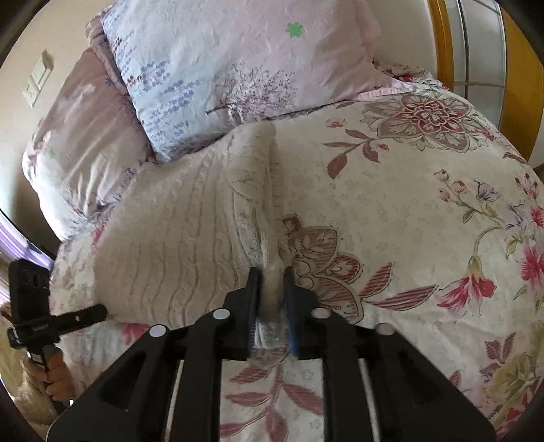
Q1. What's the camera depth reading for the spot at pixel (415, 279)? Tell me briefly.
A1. Looks like 11.3 centimetres.

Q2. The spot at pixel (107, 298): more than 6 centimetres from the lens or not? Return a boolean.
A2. True

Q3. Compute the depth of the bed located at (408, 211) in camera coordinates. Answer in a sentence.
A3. I'd estimate 14.4 centimetres.

